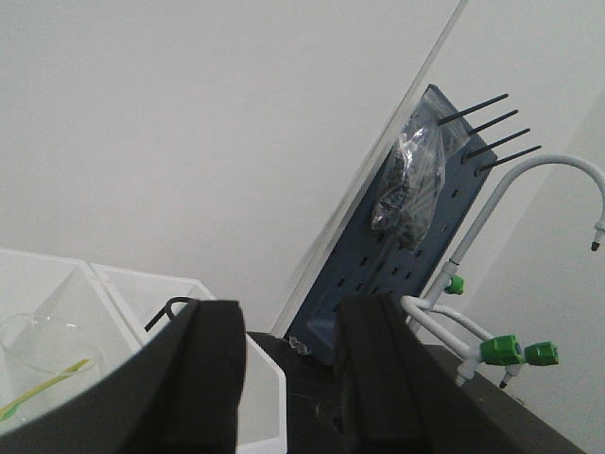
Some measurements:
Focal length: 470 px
1. Give me the range from the camera to the surface at <432, 369>. (Unit: centimeters) A rough figure will do. Number only.
8
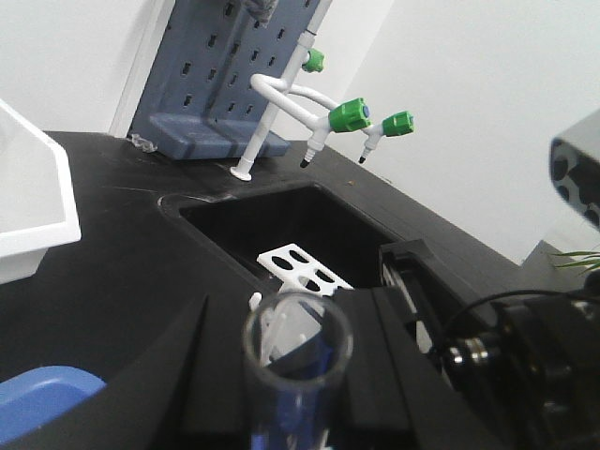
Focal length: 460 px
2. Give me the range from the camera to the surface at <517, 95>. (Unit: centimeters) A rough figure will do. Number only.
113
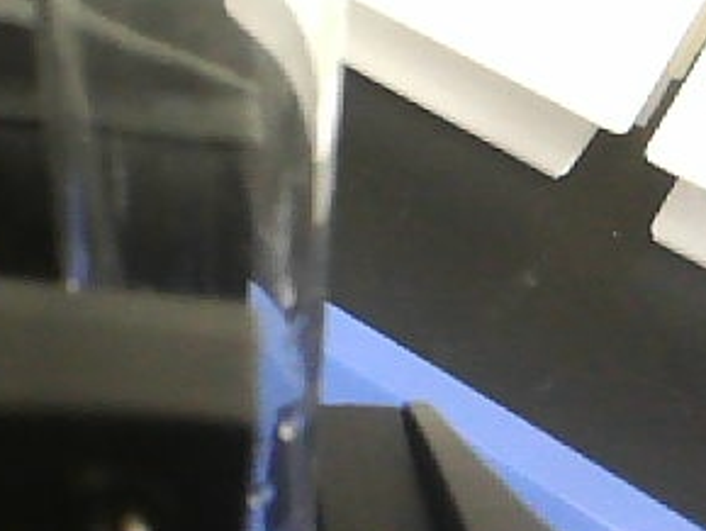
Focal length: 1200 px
3. Give me the range from the camera to the surface at <113, 196>. (Unit: centimeters) A rough figure will do. Number only.
9
